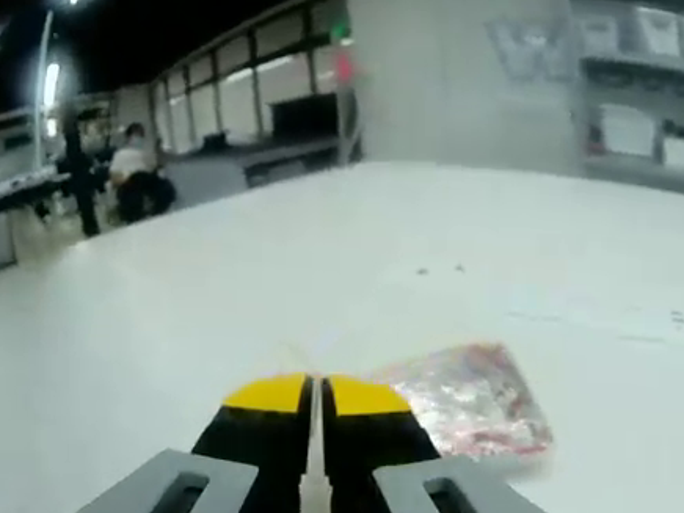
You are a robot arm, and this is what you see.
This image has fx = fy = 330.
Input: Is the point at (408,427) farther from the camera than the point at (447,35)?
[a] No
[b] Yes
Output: a
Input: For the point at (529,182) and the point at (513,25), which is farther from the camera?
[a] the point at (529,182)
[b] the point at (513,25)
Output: b
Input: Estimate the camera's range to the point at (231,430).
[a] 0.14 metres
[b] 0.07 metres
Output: b
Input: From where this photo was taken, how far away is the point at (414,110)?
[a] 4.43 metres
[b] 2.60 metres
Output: b
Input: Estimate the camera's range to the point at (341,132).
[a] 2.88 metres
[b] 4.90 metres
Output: a
